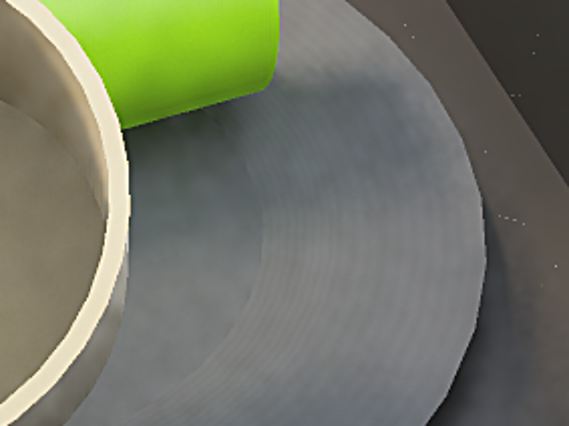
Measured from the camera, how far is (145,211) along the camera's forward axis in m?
0.446

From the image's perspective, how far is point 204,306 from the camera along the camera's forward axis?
42.4 cm

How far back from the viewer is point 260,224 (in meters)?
0.447

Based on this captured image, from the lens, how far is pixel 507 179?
1.555 ft

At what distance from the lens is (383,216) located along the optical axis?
0.442 m

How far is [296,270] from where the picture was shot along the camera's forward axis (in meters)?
0.432
